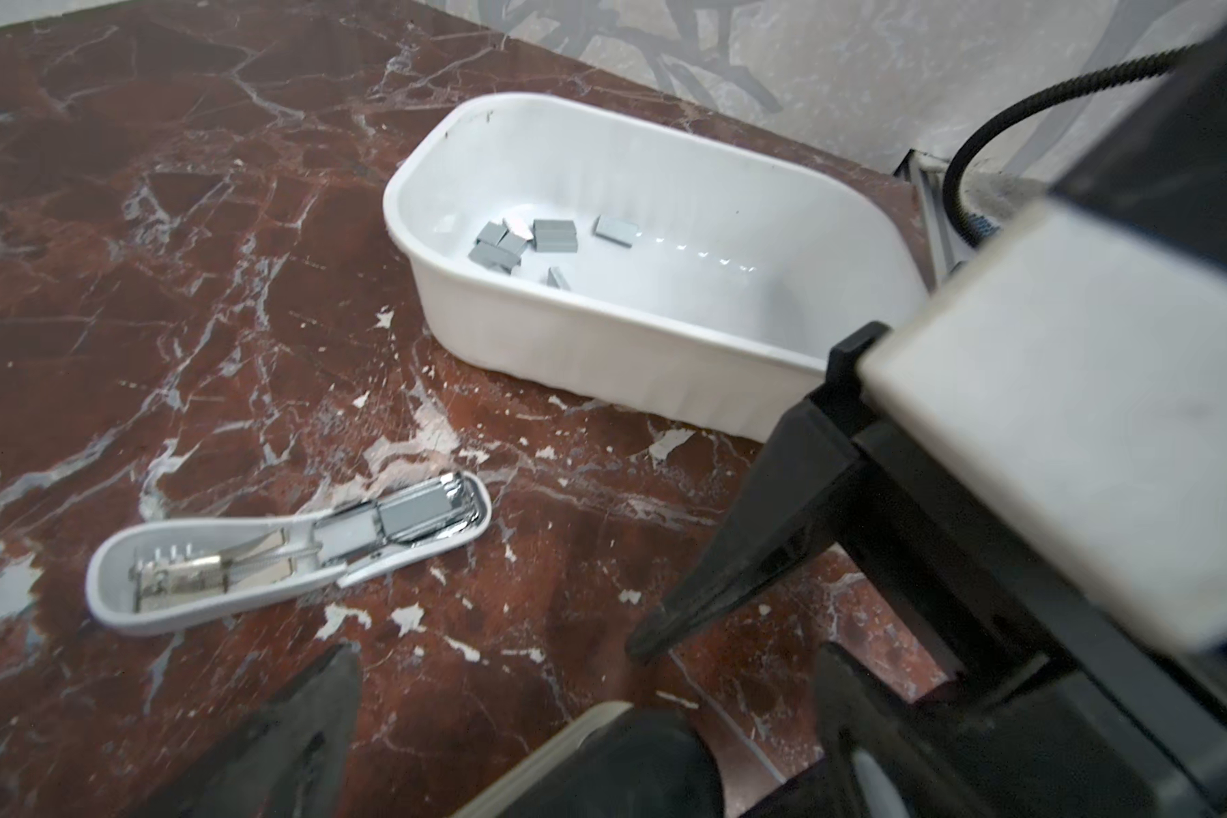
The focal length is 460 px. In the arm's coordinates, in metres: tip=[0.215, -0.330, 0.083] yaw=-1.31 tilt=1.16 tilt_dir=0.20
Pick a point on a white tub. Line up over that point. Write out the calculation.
White tub: pixel (793, 290)
Going straight down, the gripper lands at: (548, 724)
Error right in the picture ≈ 0.148 m
Error up in the picture ≈ 0.221 m
Picture right, in the arm's axes = (cos(yaw), sin(yaw)) = (cos(-1.31), sin(-1.31)) = (0.258, -0.966)
Picture up, in the arm's axes = (-sin(yaw), cos(yaw)) = (0.966, 0.258)
Move = error right * picture right + error up * picture up = 0.148 * (0.258, -0.966) + 0.221 * (0.966, 0.258) = (0.252, -0.086) m
New position = tip + move = (0.215, -0.330) + (0.252, -0.086) = (0.467, -0.416) m
Length of the move = sqrt(0.252^2 + (-0.086)^2) = 0.266 m
Already lined up (within 0.02 m)? 0.266 >= 0.02, so no
